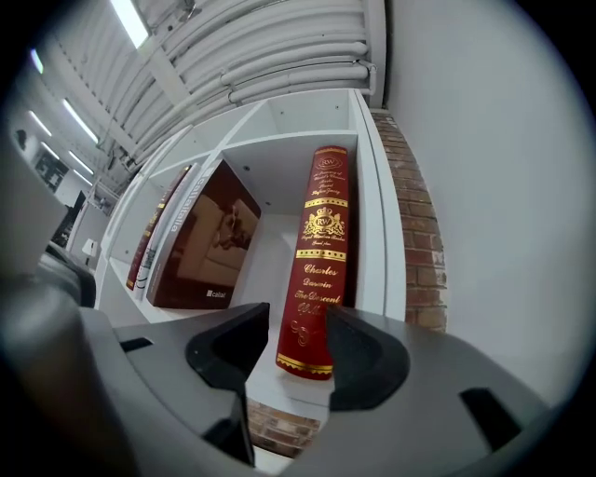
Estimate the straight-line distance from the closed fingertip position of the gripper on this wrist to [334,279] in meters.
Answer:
0.041

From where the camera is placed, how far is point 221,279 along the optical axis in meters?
0.238

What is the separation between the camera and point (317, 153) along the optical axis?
18.9 centimetres

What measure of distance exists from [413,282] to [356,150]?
0.385m

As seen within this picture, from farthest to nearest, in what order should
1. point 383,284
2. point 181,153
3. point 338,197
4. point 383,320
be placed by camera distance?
point 181,153
point 338,197
point 383,284
point 383,320

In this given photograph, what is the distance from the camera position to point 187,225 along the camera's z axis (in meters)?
0.166

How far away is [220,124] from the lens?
449 mm

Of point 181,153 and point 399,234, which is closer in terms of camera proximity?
point 399,234

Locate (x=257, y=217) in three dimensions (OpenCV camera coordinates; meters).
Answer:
(-0.100, -0.046, 0.329)

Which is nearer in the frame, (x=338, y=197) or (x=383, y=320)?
(x=383, y=320)

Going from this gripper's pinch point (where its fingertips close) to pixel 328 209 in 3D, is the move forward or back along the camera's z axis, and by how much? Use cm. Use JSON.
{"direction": "forward", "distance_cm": 2.9}

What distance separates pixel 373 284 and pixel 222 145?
0.353 metres

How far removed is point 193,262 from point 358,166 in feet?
0.910

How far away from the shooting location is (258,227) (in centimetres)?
43.2

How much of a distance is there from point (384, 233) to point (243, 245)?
0.268 m

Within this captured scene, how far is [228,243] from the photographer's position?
25.0 centimetres

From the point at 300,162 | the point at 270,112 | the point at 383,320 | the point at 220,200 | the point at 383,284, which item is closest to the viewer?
the point at 383,320

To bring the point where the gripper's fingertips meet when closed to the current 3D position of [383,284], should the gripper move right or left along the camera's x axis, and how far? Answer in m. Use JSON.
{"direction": "right", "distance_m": 0.071}

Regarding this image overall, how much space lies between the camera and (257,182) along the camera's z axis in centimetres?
31.4

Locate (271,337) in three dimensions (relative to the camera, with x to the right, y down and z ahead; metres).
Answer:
(-0.068, 0.247, 0.298)

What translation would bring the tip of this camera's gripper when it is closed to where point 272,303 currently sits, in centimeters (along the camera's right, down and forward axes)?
(-6.1, 11.5, 22.6)

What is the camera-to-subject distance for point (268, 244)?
0.403 meters

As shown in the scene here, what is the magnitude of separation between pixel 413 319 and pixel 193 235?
533 mm

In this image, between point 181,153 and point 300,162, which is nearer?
point 300,162

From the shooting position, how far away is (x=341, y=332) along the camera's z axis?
7.2 centimetres

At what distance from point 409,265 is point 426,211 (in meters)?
0.229

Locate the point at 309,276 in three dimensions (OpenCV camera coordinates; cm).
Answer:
(0.9, 3.4, 11.8)
